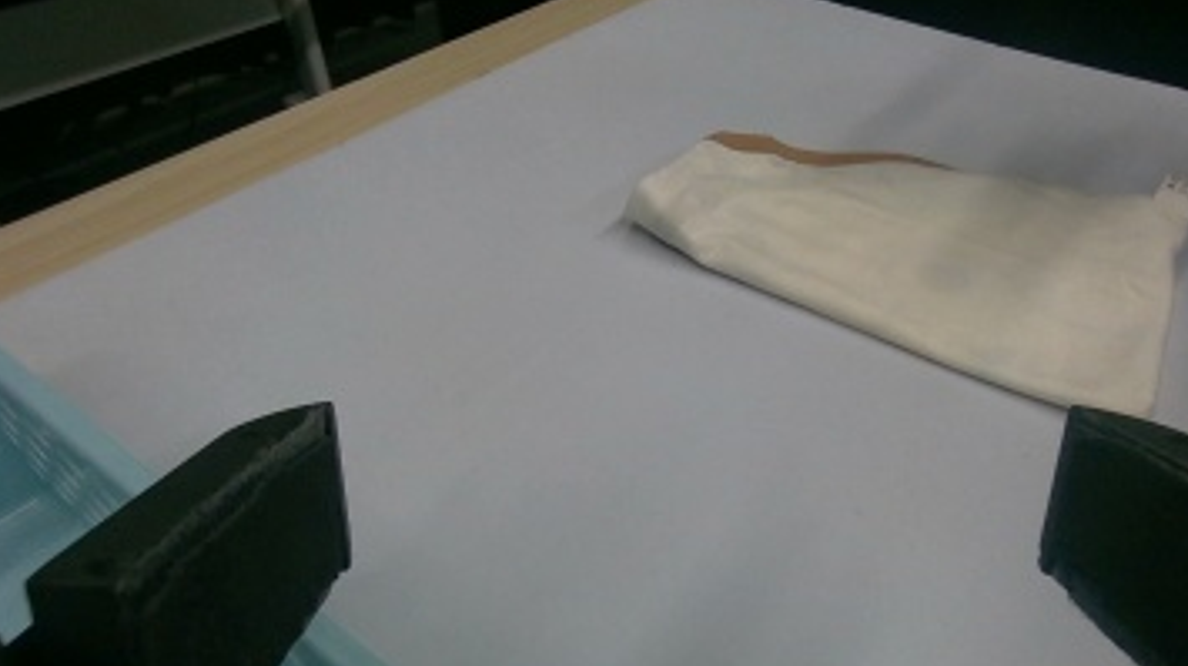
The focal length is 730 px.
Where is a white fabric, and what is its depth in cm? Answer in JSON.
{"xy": [1005, 272], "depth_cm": 33.0}
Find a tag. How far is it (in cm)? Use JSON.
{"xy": [1182, 192], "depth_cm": 33.6}
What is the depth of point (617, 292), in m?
0.32
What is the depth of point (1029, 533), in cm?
24.1
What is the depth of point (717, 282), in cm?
32.6
